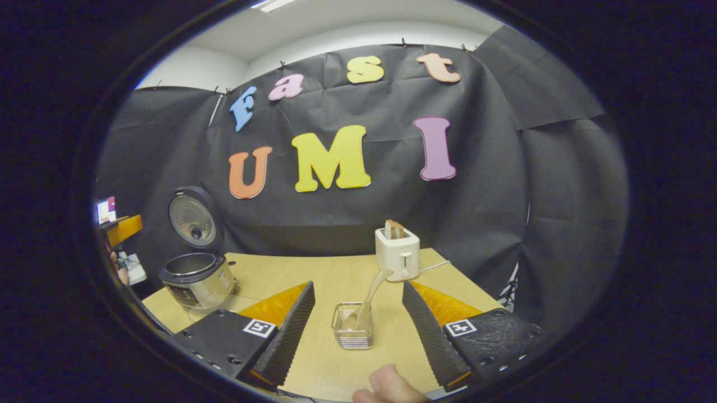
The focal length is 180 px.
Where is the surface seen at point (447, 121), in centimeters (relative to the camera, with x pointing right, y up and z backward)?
(39.5, 43.6, -67.3)

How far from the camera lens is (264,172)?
0.851 metres

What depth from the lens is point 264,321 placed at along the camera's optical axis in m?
0.077

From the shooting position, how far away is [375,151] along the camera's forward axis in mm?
758

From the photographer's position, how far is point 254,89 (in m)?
0.848

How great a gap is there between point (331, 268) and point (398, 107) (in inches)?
34.27

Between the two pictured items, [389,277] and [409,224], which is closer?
[389,277]

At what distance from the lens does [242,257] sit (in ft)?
2.631

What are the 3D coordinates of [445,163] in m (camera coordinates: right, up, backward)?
(0.359, 0.203, -0.698)

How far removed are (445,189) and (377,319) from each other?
63.4 centimetres

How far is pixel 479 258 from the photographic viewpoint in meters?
0.690

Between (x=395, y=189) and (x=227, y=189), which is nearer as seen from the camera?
(x=395, y=189)

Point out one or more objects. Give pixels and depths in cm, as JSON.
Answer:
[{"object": "chopstick holder", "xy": [353, 334], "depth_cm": 25.4}]

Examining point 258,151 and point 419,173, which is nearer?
point 419,173

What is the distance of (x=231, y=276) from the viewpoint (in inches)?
17.20

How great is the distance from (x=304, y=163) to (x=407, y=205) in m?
0.524

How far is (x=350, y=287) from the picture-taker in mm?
546

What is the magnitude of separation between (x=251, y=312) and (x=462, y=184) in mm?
841
